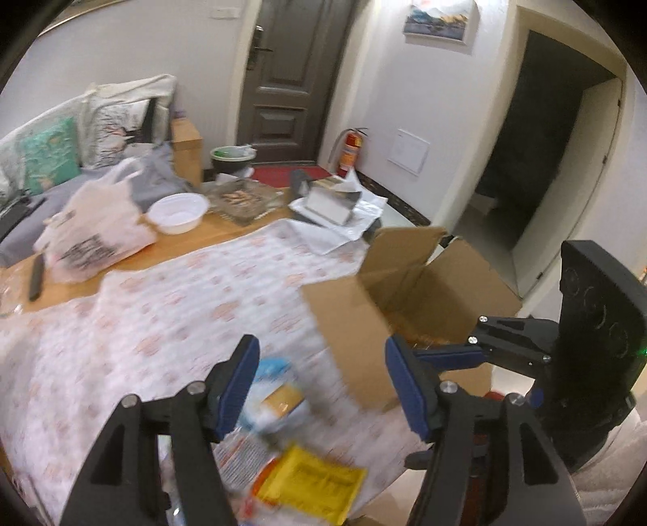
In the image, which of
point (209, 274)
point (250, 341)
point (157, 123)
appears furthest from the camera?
point (157, 123)

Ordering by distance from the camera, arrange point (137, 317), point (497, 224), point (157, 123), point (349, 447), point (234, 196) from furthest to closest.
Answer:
point (497, 224), point (157, 123), point (234, 196), point (137, 317), point (349, 447)

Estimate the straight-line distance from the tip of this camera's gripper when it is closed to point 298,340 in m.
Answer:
0.235

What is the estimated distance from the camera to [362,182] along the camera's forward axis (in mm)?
2138

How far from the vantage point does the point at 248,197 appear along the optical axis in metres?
0.581

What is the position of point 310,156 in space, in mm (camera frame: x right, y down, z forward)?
(-124, -1164, 2269)

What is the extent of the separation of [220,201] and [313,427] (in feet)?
1.602

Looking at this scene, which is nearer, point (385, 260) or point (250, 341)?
point (250, 341)

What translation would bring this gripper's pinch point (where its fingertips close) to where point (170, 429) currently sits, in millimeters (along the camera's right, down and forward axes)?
(-45, 11, -78)

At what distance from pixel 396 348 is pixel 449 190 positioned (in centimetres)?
173.3

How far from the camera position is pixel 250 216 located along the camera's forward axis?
527mm

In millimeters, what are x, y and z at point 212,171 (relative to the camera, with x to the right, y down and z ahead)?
(-771, -712, 1500)

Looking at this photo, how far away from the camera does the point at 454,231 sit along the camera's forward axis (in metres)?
1.886

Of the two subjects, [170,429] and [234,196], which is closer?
[170,429]

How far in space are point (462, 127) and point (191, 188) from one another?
5.285 ft

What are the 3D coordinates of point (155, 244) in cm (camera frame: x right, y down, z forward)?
(-34.7, -6.2, 42.6)

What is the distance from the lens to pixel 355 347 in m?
0.230

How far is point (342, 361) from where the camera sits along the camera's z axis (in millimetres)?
217

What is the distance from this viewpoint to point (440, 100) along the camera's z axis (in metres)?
1.254

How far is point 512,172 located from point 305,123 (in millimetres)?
2217

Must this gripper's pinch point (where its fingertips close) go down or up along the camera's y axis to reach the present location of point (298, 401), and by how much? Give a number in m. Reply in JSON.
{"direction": "down", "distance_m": 0.107}

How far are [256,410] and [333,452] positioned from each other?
11.3 centimetres

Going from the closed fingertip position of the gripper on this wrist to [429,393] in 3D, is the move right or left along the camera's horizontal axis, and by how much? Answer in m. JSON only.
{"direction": "right", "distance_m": 0.037}

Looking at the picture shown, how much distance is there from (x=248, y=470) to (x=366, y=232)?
1.715 ft

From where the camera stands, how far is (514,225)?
2.349 metres

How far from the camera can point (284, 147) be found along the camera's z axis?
6.710 feet

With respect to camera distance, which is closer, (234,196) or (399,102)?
(234,196)
